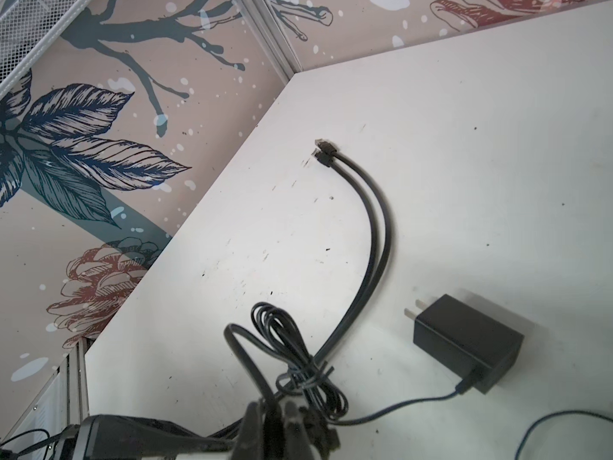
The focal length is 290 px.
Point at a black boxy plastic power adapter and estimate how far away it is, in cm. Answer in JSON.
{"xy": [466, 339], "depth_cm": 17.6}
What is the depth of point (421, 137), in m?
0.325
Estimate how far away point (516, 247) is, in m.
0.214
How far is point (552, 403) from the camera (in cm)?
16.4
